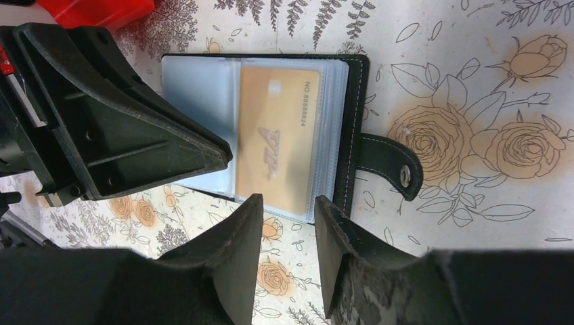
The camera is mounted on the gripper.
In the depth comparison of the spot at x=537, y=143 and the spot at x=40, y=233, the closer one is the spot at x=537, y=143.
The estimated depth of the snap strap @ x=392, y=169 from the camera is 160 mm.
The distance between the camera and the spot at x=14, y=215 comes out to 448 mm.
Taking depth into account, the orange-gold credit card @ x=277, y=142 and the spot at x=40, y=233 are 440 mm apart.
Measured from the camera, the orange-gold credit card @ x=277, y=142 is 179 mm away.
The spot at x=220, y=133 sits 202 mm from the camera.
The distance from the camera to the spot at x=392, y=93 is 155 mm.
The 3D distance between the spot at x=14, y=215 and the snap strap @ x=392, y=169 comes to 567 mm.
